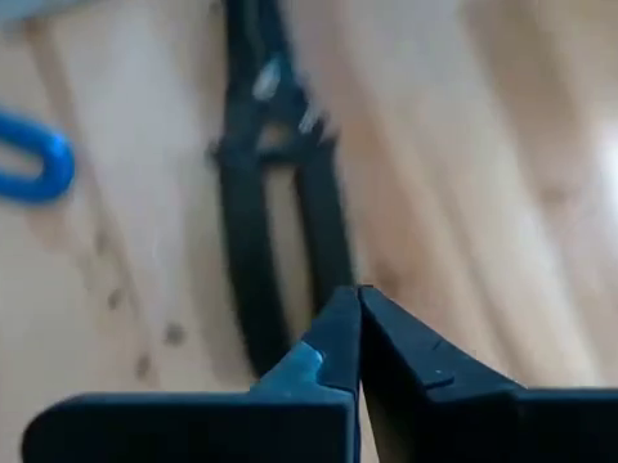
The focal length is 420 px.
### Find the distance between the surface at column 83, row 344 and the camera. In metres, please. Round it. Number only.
0.15

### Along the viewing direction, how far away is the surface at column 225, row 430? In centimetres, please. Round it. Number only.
4

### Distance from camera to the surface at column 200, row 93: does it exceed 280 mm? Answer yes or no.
No.

